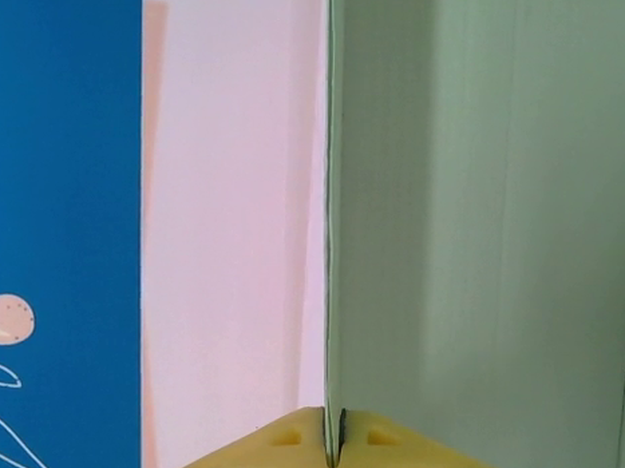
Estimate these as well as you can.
Input: whats closer to the camera the surface at (196, 456) or the surface at (139, 20)
Output: The surface at (139, 20).
Input: Along the viewing direction, how far away is the surface at (111, 71)?
Output: Depth: 36.7 cm.
Input: From the surface at (308, 36), how far is the surface at (213, 225)?
Output: About 16.2 cm.
Input: For this image, determine the depth of the surface at (213, 225).
Output: Around 40.5 cm.
Input: How much distance separates the camera from the surface at (308, 36)?
Output: Close to 40.6 cm.
